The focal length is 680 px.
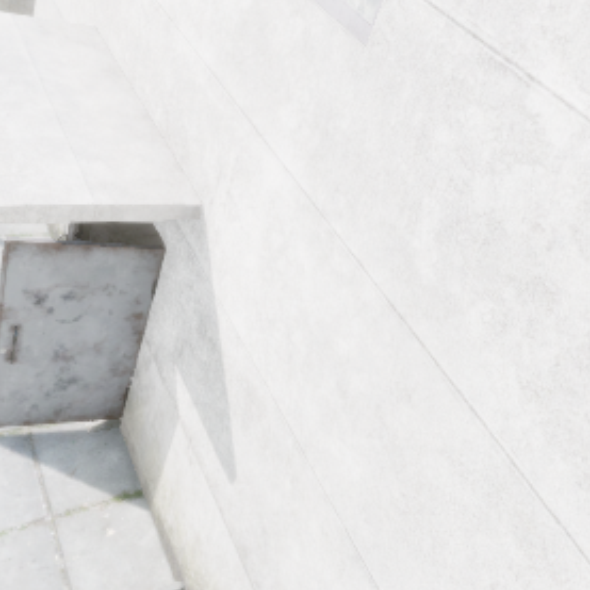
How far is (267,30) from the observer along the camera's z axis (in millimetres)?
4330

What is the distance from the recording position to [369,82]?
3473 mm

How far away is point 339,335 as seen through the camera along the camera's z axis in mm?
3916

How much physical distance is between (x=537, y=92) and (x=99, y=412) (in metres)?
5.79

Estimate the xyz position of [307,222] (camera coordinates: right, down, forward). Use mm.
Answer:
(98, -446, 4104)

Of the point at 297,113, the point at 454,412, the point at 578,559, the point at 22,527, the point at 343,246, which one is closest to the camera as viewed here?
the point at 578,559

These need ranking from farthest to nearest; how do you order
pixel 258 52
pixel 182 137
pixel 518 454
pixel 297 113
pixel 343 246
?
pixel 182 137 → pixel 258 52 → pixel 297 113 → pixel 343 246 → pixel 518 454

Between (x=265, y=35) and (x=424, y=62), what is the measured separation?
1.60 m

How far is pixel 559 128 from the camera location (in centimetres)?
248

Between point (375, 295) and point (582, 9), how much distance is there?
177 centimetres

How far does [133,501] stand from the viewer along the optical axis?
22.5 feet

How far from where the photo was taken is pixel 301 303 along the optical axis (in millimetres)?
4242

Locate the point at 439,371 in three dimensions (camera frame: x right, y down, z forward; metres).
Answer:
(0.70, 0.36, 3.22)

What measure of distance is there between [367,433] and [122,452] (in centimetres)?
408

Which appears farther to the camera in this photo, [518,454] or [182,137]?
[182,137]

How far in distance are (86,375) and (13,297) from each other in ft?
3.83

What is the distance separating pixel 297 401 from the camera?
438 cm

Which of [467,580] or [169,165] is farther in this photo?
[169,165]

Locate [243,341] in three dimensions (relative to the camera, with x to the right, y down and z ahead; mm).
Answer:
(-320, 306, 4945)

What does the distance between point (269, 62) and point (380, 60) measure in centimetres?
116

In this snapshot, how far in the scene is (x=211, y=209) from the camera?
206 inches

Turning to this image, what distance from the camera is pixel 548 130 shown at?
2.53 metres

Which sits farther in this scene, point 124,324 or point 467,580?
point 124,324
